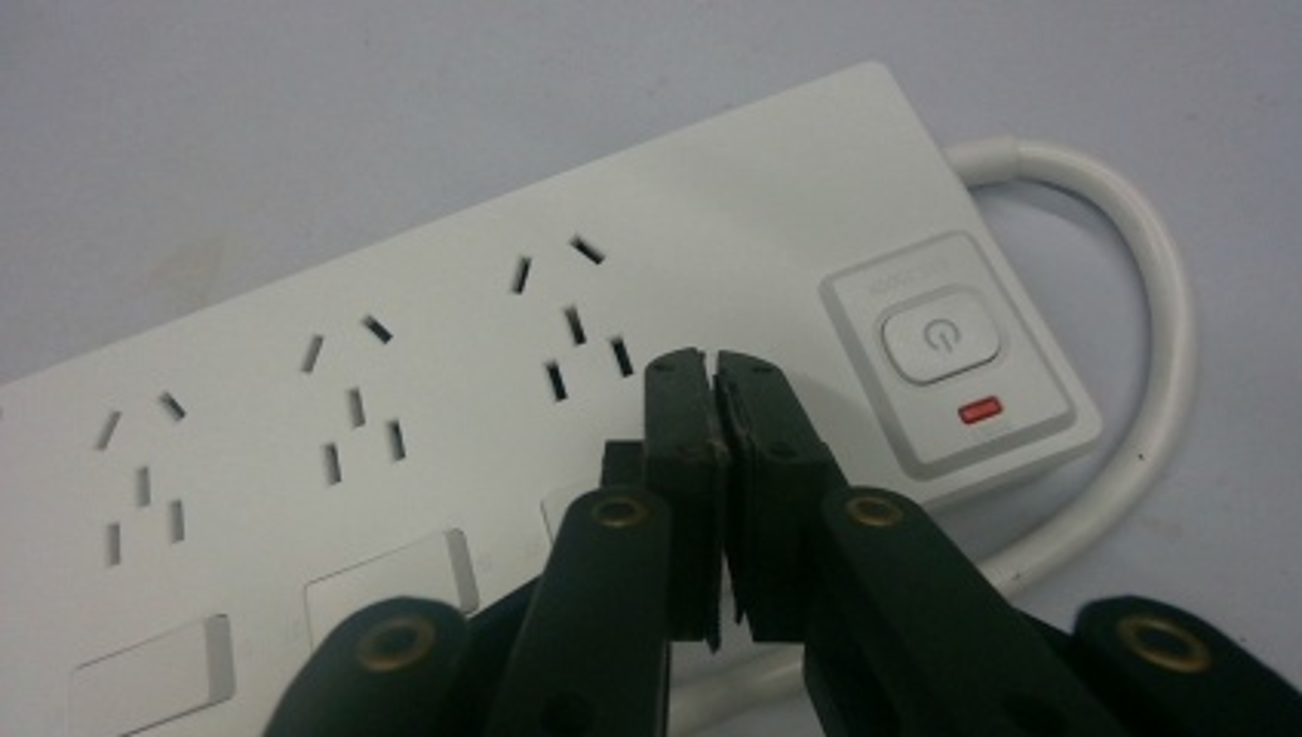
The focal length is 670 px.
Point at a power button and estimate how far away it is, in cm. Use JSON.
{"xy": [941, 333], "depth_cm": 11.1}
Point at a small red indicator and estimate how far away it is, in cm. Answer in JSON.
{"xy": [984, 406], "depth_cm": 10.7}
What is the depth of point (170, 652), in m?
0.11
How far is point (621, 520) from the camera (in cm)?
6.9
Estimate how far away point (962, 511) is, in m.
0.13
